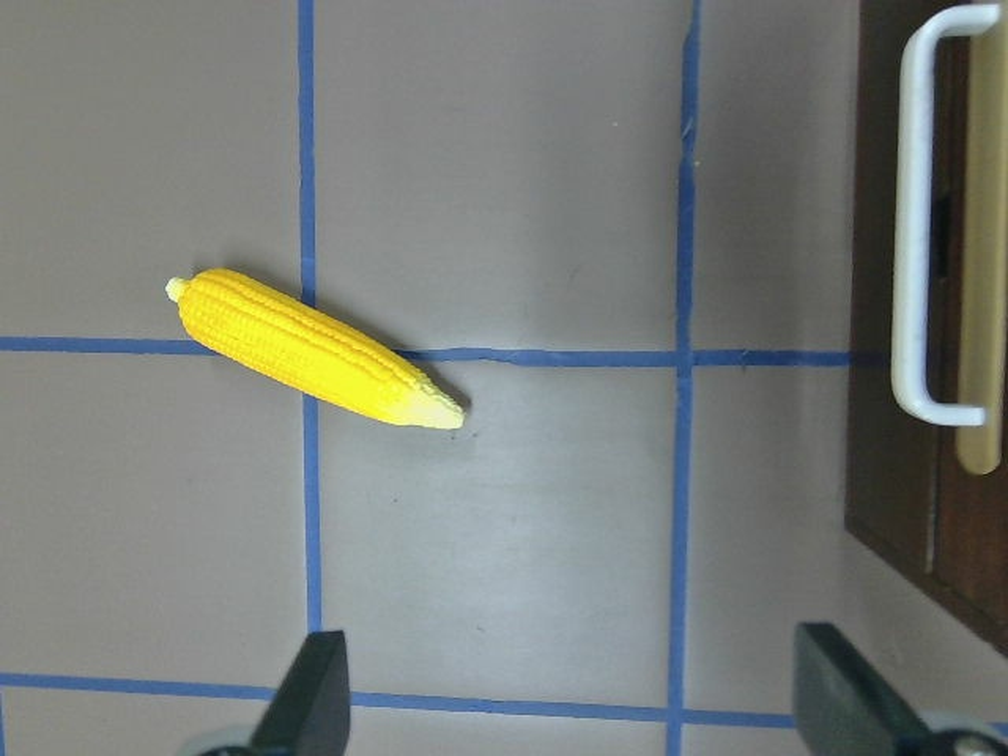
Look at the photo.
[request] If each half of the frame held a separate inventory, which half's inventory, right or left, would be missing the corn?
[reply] right
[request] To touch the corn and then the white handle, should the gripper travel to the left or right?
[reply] right
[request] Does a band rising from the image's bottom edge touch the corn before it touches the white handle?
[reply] yes
